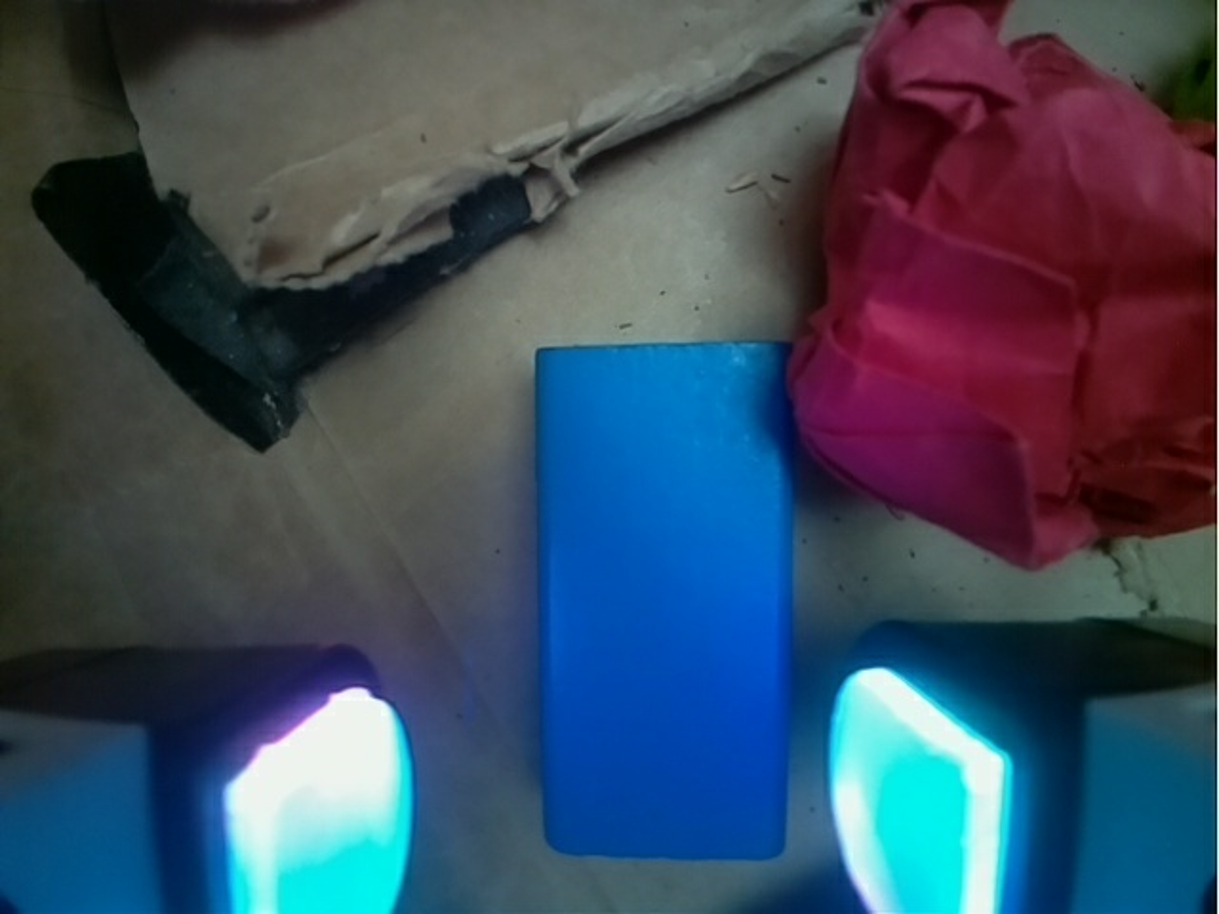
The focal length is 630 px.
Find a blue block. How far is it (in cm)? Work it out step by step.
Position in the image: (661, 438)
Edges: (665, 345), (665, 855)
Size in pixels = 855 - 345 = 510 px
Real size ~ 6.3 cm
Depth = focal length * real size / size in pixels = 630 * 6.3 / 510 = 7.8 cm
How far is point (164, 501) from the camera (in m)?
0.08
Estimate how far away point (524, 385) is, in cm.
9.1
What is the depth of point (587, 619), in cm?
7.6
